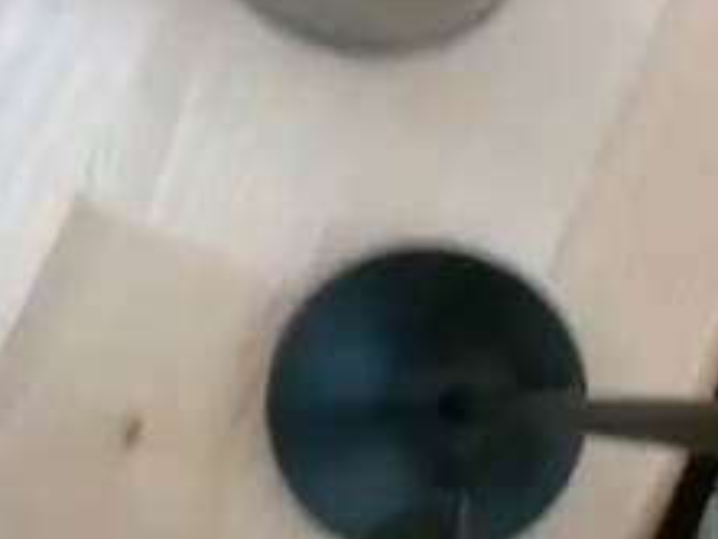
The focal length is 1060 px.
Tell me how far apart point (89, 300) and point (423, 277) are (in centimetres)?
6.6

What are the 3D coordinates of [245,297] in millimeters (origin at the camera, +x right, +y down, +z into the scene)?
(-22, 6, 224)

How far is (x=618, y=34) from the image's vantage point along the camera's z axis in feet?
0.783

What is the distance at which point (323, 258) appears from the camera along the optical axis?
22.6 centimetres

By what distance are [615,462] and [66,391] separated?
0.117 meters

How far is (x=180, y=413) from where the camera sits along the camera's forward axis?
0.723 ft

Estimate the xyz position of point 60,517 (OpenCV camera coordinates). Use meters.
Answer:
(-0.057, 0.049, 0.216)

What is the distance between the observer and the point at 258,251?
22.5 cm

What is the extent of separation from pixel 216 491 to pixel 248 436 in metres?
0.013

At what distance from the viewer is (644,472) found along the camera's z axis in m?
0.233

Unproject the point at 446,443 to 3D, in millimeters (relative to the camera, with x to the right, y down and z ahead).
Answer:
(19, 37, 221)

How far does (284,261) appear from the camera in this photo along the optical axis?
225 millimetres

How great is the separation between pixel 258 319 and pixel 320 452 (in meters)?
0.030

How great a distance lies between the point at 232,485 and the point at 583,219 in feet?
0.313

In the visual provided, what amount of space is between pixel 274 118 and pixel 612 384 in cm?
9.3

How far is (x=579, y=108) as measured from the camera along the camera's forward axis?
0.775 feet

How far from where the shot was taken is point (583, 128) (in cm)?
23.6

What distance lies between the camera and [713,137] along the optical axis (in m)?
0.240
